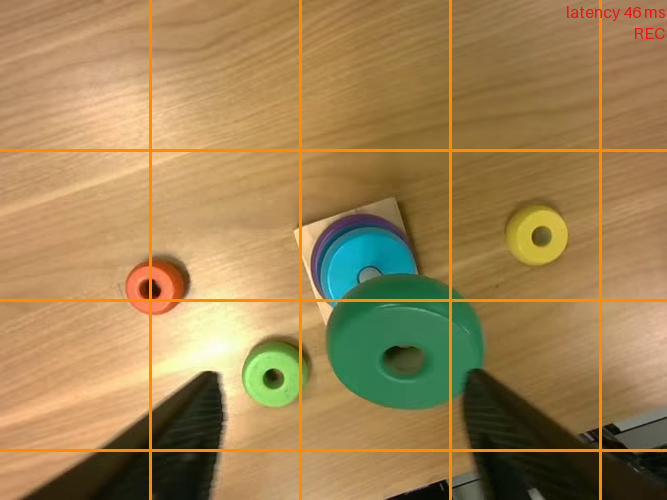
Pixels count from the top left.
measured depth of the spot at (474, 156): 0.339 m
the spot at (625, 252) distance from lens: 0.356 m
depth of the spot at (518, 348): 0.360 m
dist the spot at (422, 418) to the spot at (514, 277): 0.149 m
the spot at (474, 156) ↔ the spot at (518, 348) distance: 0.173 m
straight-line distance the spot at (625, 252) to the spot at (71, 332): 0.481 m
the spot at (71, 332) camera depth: 0.337 m
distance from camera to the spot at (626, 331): 0.364 m
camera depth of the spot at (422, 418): 0.363 m
